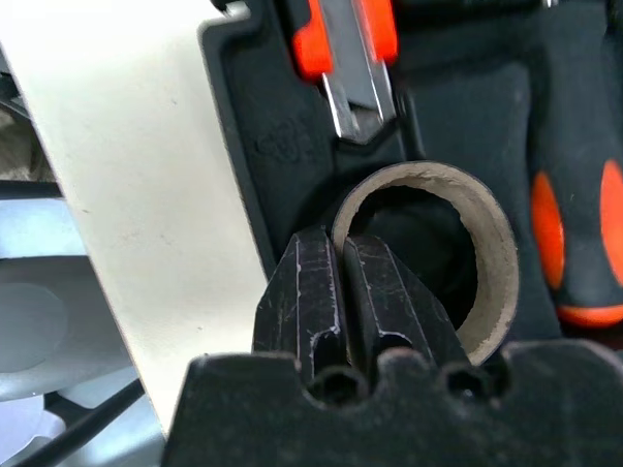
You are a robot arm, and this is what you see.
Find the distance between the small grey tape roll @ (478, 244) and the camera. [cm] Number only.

12.8

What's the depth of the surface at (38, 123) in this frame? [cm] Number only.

13.5

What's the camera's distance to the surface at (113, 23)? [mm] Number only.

137

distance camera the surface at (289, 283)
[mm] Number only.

77

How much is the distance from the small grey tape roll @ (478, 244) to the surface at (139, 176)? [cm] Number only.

11.4

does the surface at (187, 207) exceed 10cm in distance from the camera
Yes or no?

Yes

